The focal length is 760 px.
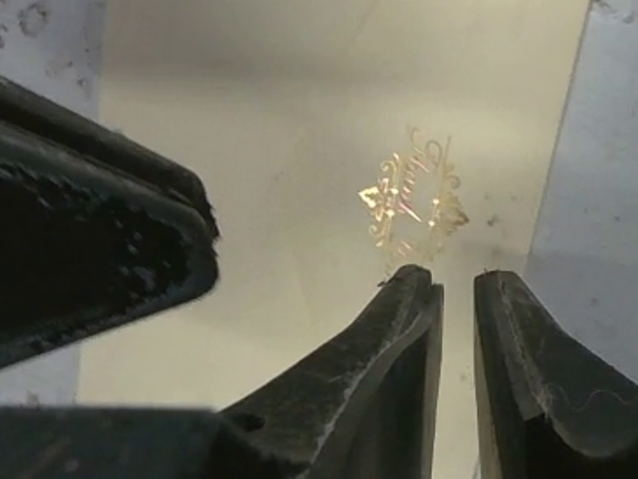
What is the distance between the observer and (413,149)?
0.559 feet

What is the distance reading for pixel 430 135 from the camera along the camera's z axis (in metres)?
0.168

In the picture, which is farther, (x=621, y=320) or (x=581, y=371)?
(x=621, y=320)

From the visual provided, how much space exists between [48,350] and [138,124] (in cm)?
10.1

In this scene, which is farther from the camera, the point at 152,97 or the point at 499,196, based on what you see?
the point at 152,97

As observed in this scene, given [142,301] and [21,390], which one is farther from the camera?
[21,390]

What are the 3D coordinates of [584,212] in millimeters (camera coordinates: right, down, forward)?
(58, -6, 160)

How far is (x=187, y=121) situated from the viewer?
7.50 inches

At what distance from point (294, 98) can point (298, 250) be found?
0.037 meters

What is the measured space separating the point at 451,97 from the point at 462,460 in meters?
0.090

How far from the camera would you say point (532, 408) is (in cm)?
7.7

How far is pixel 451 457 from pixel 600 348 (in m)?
0.048

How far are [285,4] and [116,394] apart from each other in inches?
4.62

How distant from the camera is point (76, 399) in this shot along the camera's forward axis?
0.230m

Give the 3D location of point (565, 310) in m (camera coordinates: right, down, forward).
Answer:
(0.056, 0.016, 0.168)

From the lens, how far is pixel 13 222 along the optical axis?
9.6 cm

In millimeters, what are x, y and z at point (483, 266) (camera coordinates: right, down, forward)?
(38, 6, 172)

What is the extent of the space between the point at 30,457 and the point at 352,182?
147 mm

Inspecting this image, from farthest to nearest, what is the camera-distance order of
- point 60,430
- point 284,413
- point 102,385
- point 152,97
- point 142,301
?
point 102,385 > point 152,97 > point 142,301 > point 284,413 > point 60,430

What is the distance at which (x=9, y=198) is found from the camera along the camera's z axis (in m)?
0.095

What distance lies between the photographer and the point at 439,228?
17.3cm

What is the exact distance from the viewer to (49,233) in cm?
9.8

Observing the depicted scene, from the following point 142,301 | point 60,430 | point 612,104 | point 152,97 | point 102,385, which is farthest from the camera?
point 102,385
